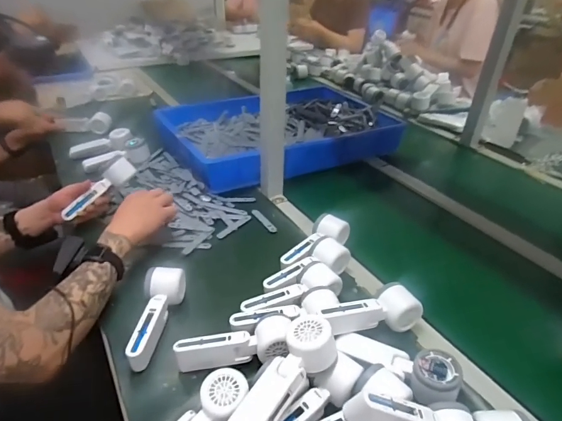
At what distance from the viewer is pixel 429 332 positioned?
0.605m

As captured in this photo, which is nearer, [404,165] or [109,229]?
[109,229]

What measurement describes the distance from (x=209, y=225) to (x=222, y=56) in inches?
52.59

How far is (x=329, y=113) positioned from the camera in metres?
1.084

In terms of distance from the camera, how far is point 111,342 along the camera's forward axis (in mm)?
573

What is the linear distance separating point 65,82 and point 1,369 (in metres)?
1.274

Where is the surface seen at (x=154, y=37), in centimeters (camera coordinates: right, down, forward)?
(-60.4, -82.5, 191.1)

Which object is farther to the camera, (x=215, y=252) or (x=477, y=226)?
(x=477, y=226)

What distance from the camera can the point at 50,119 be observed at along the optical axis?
1.157 metres

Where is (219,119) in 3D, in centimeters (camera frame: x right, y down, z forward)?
(-17.0, -25.2, 111.2)

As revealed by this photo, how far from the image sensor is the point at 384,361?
526 millimetres

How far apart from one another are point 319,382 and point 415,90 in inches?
48.04

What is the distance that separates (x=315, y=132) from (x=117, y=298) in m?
0.619

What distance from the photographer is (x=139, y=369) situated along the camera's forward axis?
20.98 inches

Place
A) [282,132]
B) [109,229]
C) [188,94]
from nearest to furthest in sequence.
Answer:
[109,229] < [282,132] < [188,94]

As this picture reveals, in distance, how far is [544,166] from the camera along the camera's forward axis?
110.3 centimetres

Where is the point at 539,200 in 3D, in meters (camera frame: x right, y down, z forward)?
(0.685, -0.027, 1.073)

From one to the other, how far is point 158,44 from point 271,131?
1328 millimetres

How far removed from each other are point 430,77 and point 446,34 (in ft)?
1.165

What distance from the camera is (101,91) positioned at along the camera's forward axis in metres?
1.448

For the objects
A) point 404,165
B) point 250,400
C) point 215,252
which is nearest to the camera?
point 250,400

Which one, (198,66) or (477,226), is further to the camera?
(198,66)

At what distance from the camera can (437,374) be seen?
500 millimetres
